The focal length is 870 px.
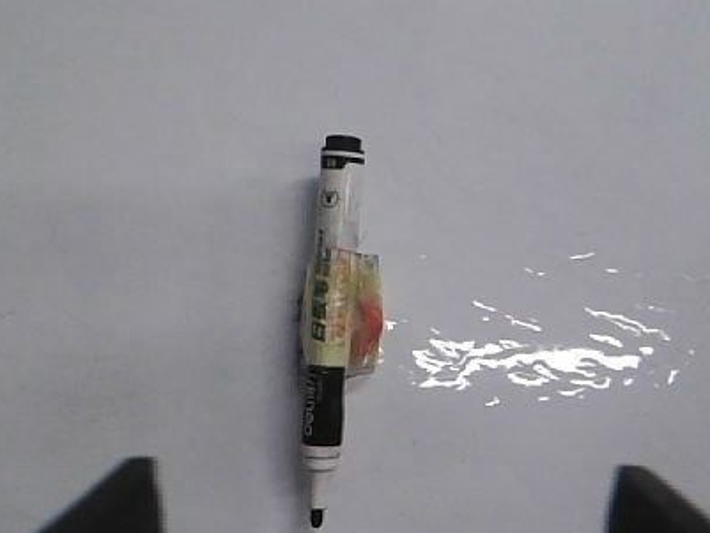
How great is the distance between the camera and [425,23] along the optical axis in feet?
1.079

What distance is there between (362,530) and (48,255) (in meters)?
0.151

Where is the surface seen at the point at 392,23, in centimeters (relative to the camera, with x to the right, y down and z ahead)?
(1.4, -9.1, 32.8)

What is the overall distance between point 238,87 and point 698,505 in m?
0.232

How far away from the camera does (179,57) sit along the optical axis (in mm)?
324

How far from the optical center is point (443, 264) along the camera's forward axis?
1.067 ft

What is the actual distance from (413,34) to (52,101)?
134 millimetres

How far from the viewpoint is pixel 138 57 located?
0.324 metres

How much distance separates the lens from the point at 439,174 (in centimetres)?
32.7

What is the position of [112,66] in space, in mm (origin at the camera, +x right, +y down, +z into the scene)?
(-88, -73, 323)

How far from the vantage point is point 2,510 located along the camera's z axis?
315 millimetres

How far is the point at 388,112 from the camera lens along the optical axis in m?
0.327

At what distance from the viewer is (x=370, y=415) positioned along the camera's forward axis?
1.056 feet

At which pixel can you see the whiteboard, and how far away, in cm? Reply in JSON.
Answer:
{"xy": [668, 153], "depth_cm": 33.0}

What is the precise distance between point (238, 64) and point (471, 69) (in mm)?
87
